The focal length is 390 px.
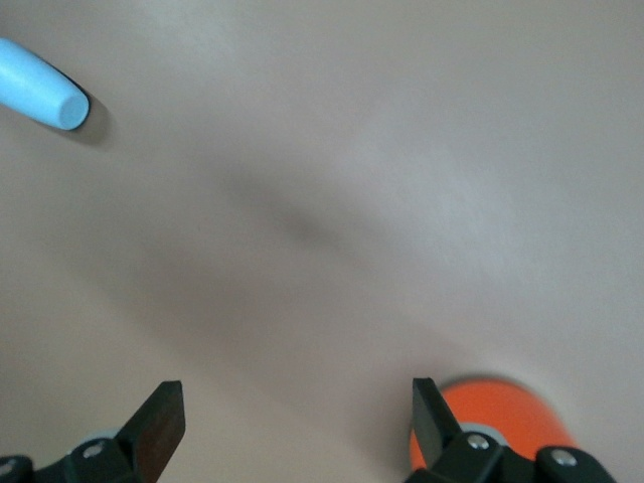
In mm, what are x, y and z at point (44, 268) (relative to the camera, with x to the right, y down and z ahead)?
(-413, 37, 569)

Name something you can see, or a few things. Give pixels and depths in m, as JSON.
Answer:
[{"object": "cup", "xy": [39, 97], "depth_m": 0.475}]

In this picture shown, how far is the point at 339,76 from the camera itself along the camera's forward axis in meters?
0.455

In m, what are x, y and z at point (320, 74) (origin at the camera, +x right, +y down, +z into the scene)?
(-0.005, -0.199, 0.459)

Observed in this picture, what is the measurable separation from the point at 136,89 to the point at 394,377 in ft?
1.641

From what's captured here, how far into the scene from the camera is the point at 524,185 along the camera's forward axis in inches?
16.90

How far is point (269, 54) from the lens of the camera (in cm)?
46.7

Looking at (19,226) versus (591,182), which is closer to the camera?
(591,182)

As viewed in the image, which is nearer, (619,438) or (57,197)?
(619,438)

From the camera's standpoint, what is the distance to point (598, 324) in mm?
432

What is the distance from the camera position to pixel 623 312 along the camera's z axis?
42.5cm

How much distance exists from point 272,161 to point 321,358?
258 millimetres

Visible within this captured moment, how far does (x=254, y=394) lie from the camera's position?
526mm

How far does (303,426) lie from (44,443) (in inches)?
16.87

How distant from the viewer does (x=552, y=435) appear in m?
0.365

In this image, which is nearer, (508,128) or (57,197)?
(508,128)

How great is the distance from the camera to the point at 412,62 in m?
0.437

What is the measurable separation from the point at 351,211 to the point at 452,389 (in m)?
0.241
